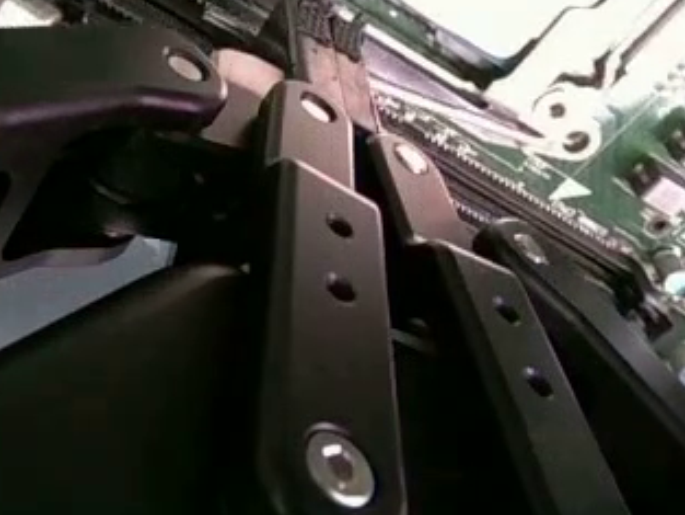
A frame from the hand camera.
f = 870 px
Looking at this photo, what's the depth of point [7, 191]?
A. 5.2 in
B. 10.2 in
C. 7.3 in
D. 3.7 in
D
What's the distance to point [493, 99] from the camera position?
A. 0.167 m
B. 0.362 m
A
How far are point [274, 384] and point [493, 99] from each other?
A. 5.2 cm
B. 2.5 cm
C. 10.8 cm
C
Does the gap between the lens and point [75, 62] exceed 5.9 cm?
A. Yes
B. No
A
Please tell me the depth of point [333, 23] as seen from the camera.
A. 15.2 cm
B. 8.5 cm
A
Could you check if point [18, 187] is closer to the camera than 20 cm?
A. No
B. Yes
B
